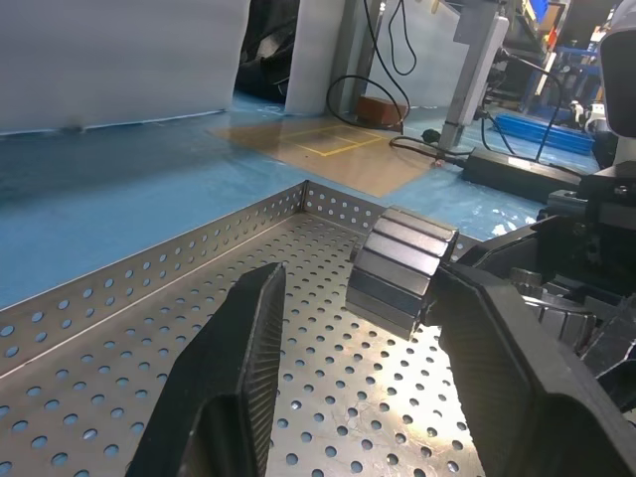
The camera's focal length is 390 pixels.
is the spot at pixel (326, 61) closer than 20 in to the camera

no

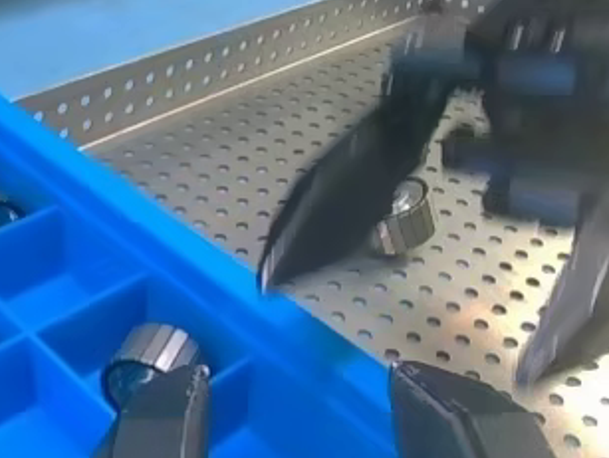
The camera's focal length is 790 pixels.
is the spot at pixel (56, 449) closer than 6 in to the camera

no

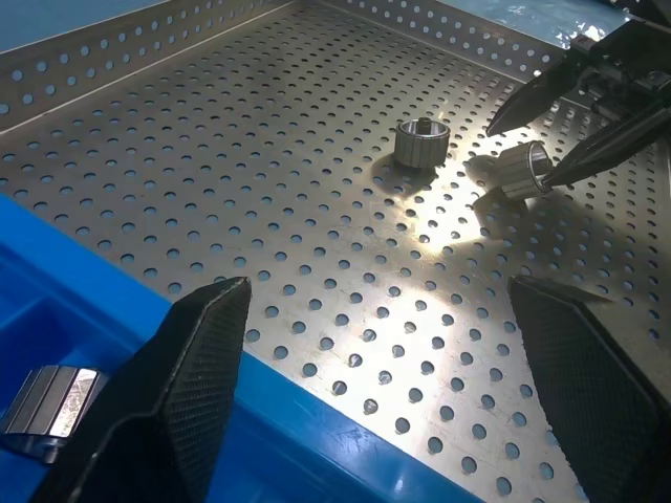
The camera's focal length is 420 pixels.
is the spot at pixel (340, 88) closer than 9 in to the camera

no

